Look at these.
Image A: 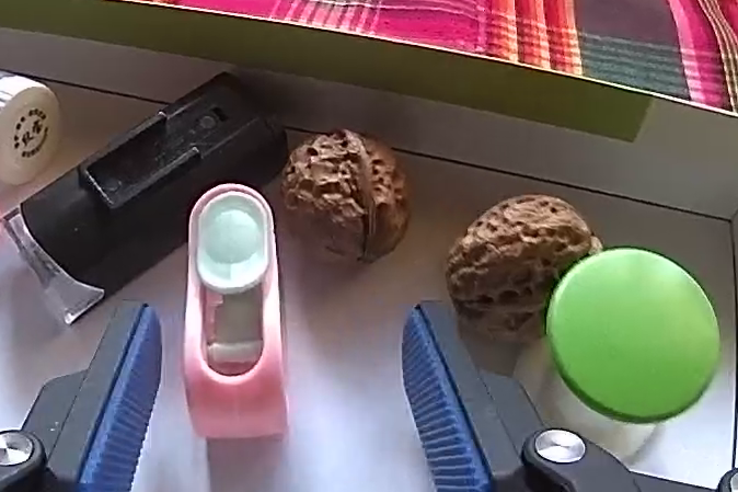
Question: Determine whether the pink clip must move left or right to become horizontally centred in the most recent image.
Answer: right

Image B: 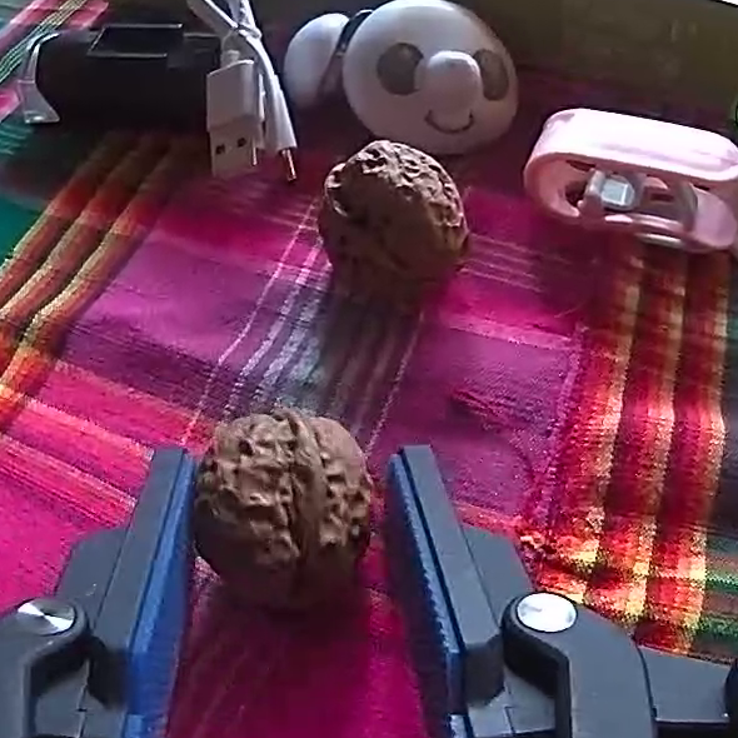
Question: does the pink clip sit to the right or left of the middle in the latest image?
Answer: right

